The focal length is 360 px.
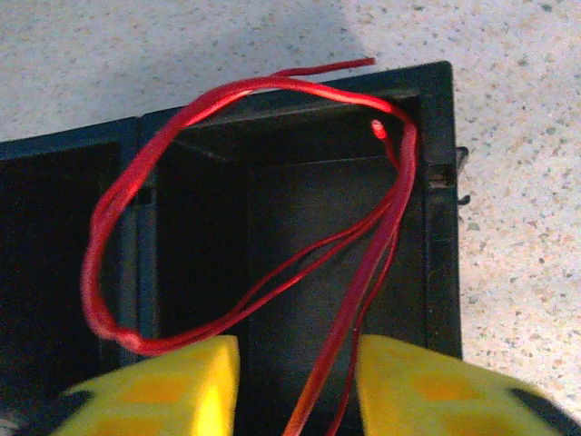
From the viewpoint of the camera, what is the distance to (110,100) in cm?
26.3

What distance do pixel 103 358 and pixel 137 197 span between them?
165 mm

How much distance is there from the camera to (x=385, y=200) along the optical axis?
0.182m

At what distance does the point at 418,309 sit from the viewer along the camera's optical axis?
0.177 m

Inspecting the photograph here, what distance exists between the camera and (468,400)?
62 mm

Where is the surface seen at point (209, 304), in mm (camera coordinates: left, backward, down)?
(40, -173, 41)

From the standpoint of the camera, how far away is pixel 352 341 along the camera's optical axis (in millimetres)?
187

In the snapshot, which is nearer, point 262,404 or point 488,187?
point 488,187

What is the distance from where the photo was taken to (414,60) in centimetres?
18.5

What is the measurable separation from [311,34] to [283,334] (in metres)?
0.175

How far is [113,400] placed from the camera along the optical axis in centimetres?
6.2

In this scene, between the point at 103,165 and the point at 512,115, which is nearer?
the point at 512,115

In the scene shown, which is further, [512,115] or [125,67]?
[125,67]

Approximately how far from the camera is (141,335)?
0.471 feet

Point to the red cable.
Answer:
(272, 83)

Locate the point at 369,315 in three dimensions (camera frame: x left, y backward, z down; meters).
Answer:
(-0.041, -0.186, 0.049)

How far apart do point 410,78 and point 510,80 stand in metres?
0.094

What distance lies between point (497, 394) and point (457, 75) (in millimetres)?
163
